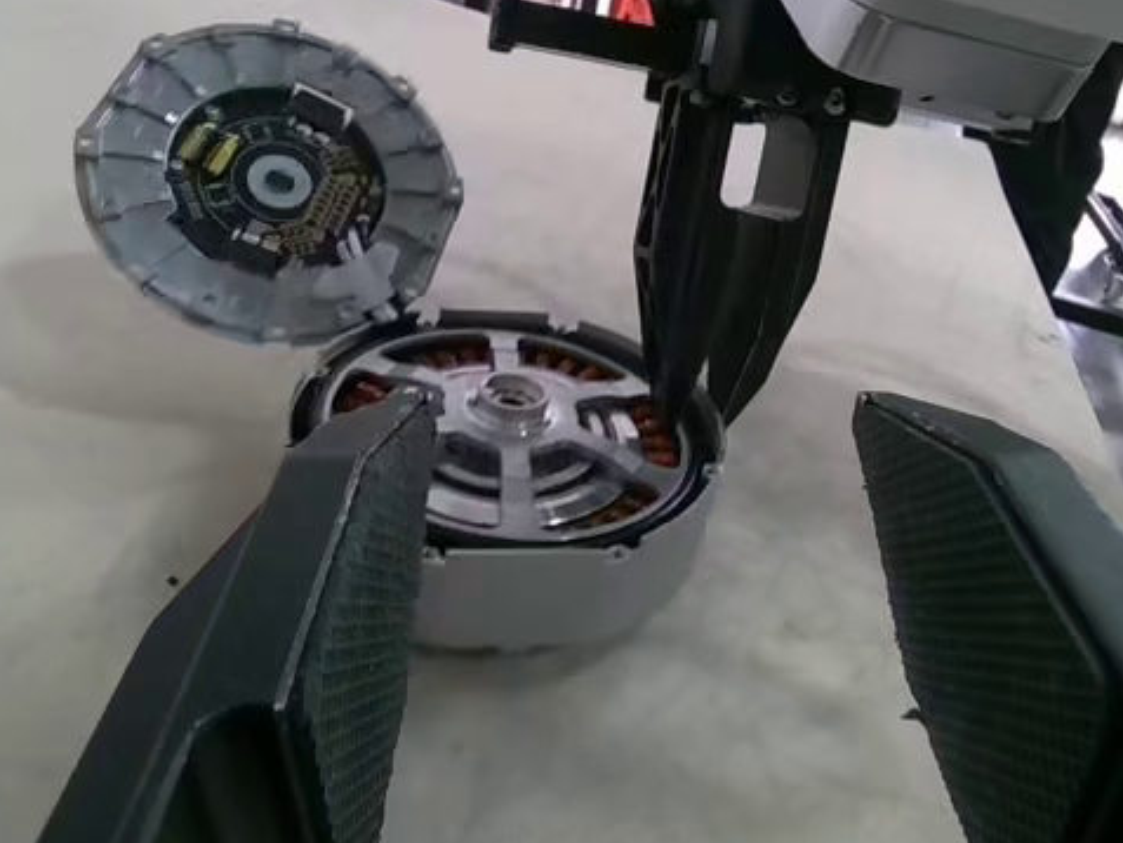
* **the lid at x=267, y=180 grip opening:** 7.8 cm.
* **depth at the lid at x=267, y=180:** 20.4 cm.
